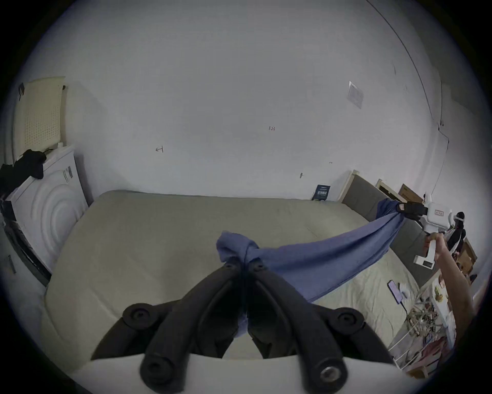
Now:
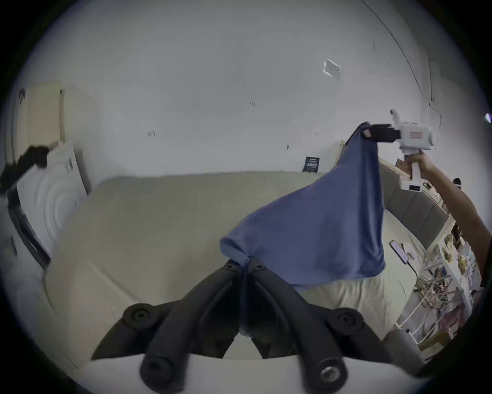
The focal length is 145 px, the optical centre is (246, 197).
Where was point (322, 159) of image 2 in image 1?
[333, 187]
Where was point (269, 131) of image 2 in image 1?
[285, 157]
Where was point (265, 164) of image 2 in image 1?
[276, 190]
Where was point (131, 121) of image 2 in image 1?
[138, 132]
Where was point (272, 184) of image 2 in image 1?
[283, 217]
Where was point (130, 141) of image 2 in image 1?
[135, 153]
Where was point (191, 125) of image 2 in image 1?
[204, 144]
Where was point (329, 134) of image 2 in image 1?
[343, 163]
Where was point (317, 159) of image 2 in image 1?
[327, 187]
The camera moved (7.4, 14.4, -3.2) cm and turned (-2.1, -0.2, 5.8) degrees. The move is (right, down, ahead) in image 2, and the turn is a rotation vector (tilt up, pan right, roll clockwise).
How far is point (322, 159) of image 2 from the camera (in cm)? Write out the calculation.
Same point in image 1: (333, 187)
Lens distortion: too large to triangulate
Depth by eye ≈ 124.5 cm
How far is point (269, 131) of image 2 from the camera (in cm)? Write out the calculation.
Same point in image 1: (285, 157)
Lens distortion: too large to triangulate
Depth by eye ≈ 96.3 cm
